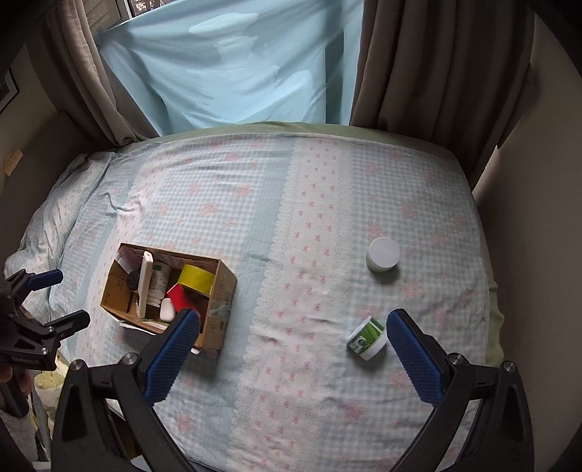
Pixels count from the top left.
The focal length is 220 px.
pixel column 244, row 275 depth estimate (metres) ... 0.48
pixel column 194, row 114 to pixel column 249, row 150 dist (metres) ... 0.59
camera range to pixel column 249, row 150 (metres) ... 0.65
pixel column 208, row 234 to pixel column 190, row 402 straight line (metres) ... 0.41
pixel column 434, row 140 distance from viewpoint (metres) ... 0.64
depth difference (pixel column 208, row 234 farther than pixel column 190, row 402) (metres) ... 0.18
